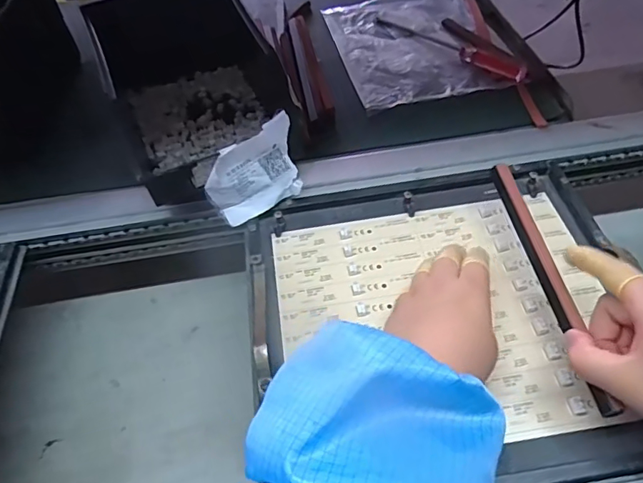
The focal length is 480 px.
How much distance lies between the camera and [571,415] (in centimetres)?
33.4

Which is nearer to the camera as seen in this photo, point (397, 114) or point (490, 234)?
point (490, 234)

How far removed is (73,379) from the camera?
489 millimetres

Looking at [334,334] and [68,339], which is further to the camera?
[68,339]

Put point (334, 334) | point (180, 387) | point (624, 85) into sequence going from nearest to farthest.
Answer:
point (334, 334)
point (180, 387)
point (624, 85)

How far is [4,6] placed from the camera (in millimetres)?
504

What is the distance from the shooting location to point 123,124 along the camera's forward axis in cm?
51.5

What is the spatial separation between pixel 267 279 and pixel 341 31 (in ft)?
1.311

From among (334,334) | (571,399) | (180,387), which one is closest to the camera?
(334,334)

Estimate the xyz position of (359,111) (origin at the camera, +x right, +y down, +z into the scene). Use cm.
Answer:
(4.2, -14.5, 54.2)

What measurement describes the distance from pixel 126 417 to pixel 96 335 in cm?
10.4

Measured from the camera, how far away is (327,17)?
2.231 feet

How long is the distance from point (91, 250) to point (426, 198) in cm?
33.0

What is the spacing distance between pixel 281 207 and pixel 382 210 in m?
0.096

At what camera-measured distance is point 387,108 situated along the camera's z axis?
21.41 inches

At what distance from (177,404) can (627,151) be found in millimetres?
515

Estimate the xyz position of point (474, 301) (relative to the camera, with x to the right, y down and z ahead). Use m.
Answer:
(0.100, 0.040, 0.318)

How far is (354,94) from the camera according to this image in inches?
22.16

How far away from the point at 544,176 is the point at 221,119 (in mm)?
339

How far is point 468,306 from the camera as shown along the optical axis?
1.031 ft

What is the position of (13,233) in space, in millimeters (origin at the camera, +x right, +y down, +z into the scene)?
(-295, -8, 463)

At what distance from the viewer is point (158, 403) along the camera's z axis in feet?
1.560

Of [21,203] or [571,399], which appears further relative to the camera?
[21,203]
